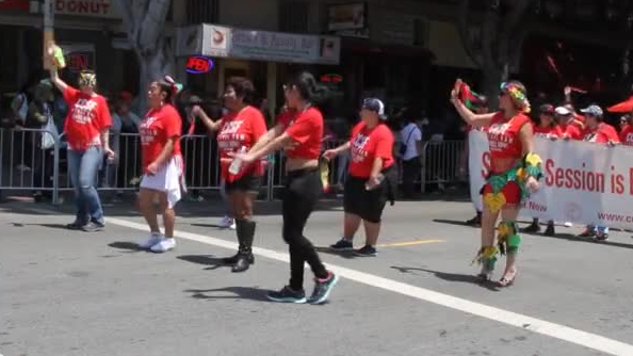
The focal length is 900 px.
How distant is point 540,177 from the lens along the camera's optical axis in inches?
312

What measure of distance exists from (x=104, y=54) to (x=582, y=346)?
44.0ft

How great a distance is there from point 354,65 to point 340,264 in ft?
41.9

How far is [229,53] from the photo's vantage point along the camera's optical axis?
57.4 feet

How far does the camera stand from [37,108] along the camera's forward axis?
13636 mm

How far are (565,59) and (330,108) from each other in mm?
9997

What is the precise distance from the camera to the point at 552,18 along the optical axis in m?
26.3

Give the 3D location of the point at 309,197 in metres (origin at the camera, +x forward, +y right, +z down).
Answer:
(7.07, -0.05, 0.15)

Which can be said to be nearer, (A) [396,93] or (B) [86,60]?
(B) [86,60]

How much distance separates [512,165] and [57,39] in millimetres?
11530

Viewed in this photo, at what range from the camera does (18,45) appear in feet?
55.8

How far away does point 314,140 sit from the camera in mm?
7133

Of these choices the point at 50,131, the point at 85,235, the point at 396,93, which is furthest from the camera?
the point at 396,93

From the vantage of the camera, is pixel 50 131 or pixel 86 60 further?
pixel 86 60

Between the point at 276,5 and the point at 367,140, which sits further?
the point at 276,5

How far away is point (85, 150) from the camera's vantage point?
10.5m

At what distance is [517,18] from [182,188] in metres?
10.2

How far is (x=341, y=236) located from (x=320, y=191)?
4.18 m

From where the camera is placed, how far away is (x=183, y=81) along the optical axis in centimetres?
1838

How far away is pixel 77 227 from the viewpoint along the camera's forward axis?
10858 mm

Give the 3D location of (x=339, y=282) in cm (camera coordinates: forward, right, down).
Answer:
(816, 21, 95)

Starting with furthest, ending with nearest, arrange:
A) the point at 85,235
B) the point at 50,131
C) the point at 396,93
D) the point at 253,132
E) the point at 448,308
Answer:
the point at 396,93
the point at 50,131
the point at 85,235
the point at 253,132
the point at 448,308

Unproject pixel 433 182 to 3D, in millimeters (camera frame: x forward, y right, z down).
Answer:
(17417, 2256, 93)
